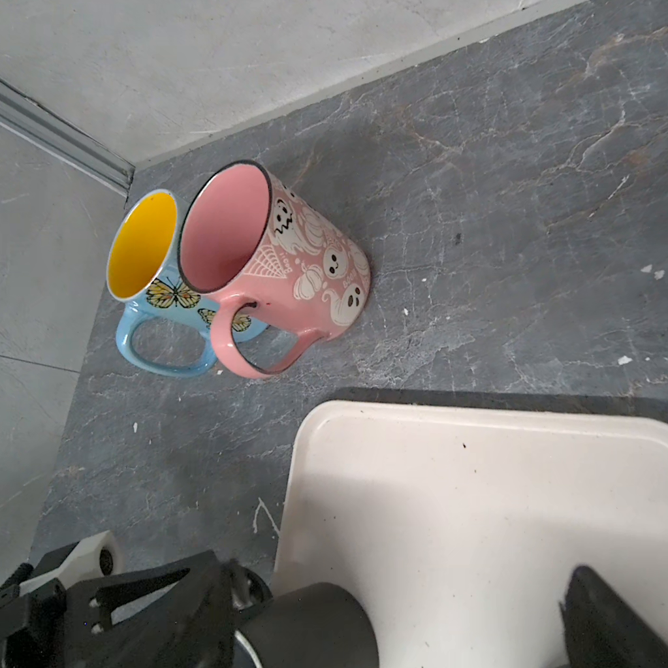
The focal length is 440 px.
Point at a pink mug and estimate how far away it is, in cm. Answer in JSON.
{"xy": [268, 258], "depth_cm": 26.7}
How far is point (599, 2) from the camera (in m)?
0.327
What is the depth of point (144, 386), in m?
0.481
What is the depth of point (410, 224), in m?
0.359
